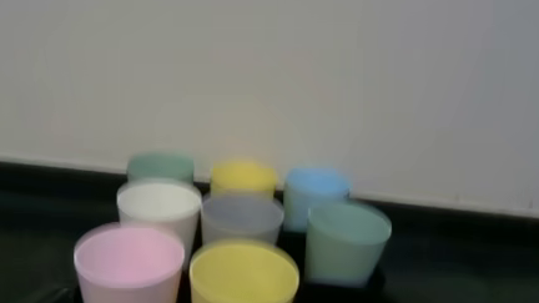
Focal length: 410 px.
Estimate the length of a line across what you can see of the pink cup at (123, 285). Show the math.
Physical size ≈ 6.4 cm
Edges: (78, 280), (176, 292)
Size in pixels = √((176 − 78)² + (292 − 280)²) = 99 px
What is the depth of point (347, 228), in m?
0.392
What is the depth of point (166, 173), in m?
0.459
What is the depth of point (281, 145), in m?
0.490
